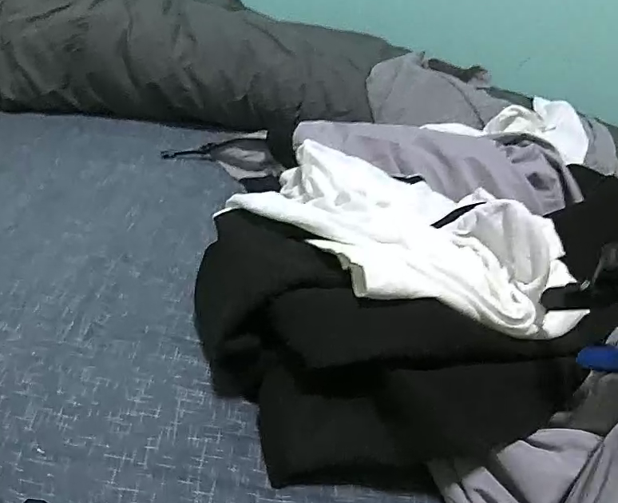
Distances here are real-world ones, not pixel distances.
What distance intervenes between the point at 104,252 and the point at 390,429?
0.898 ft

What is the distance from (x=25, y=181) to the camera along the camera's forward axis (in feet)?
1.47

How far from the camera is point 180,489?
23.9 cm

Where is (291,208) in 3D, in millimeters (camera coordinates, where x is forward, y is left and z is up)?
(332, 11, 29)

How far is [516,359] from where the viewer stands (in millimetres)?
286

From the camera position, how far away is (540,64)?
982mm

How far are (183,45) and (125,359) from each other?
43.8 centimetres

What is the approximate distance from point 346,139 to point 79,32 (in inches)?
14.29

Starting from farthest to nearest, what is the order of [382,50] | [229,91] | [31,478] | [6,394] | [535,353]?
[382,50] > [229,91] > [535,353] > [6,394] > [31,478]

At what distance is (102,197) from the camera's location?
1.510ft

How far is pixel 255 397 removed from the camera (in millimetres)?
308

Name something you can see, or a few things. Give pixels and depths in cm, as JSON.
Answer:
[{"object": "rolled dark grey duvet", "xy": [103, 46], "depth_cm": 54.6}]

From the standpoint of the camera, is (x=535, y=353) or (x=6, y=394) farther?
(x=535, y=353)

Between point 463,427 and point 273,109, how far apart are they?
0.49 metres

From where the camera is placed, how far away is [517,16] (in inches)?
36.45

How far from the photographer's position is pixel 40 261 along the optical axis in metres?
0.36

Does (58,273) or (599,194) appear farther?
(599,194)

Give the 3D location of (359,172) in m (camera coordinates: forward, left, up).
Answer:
(0.419, -0.044, 0.069)
